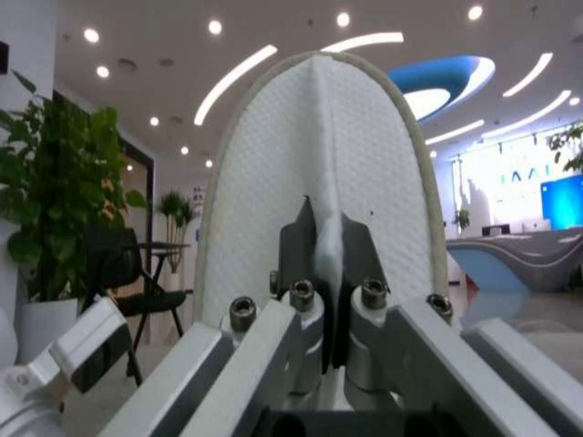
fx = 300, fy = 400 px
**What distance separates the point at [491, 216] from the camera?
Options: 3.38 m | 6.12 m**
6.12 m

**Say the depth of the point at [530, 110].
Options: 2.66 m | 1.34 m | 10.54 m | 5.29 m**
5.29 m

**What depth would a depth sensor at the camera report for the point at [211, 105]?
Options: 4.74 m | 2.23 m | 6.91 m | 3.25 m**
4.74 m

